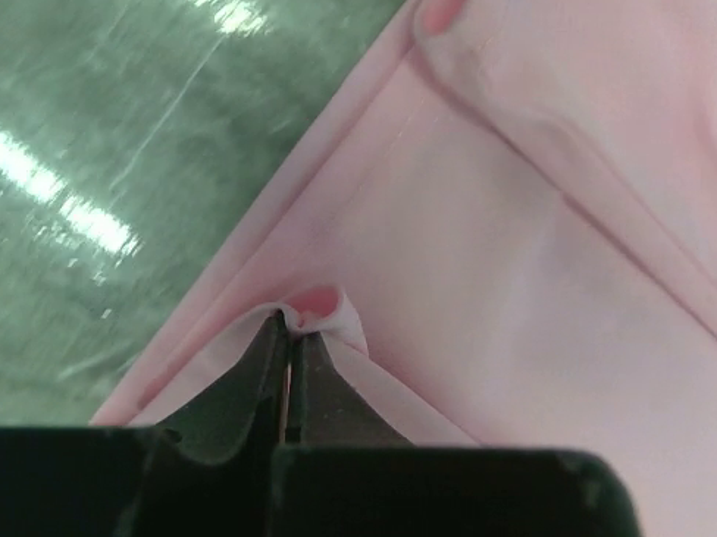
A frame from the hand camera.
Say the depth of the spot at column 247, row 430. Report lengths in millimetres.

77 millimetres

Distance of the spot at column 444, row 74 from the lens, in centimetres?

15.6 centimetres

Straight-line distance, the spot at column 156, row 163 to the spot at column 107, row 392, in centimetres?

7.0 centimetres

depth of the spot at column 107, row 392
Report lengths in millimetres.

166 millimetres

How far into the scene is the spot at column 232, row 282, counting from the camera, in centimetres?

16.3 centimetres

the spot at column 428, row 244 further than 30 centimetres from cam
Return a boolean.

false

